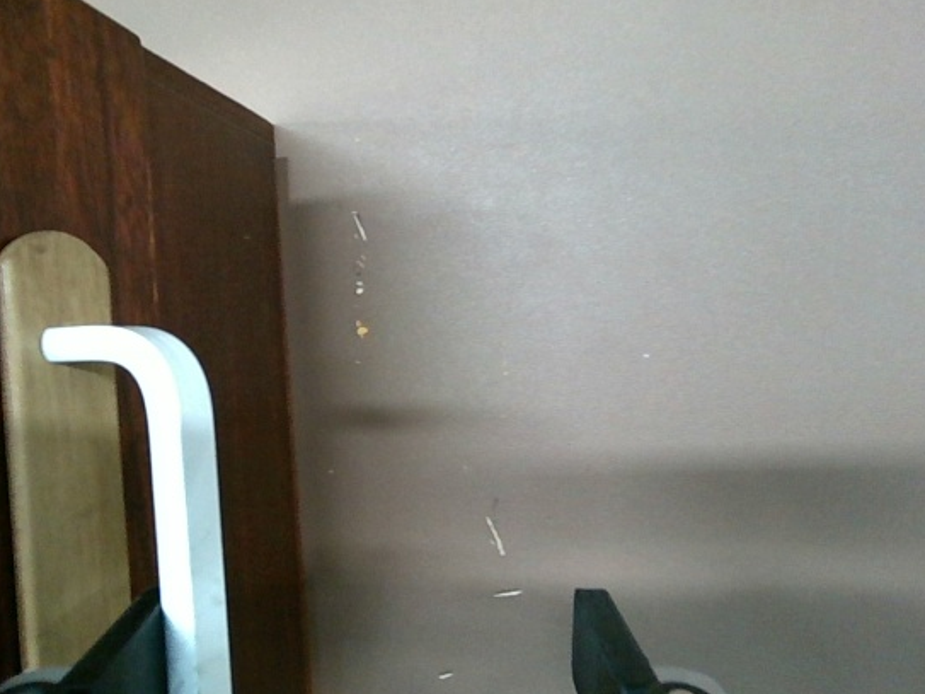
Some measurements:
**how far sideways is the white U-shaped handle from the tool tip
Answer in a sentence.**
The left-right offset of the white U-shaped handle with respect to the end effector is 1.6 inches left.

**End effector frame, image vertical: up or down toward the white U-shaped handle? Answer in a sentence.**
To point right at the white U-shaped handle, the image-frame shift for the gripper is up.

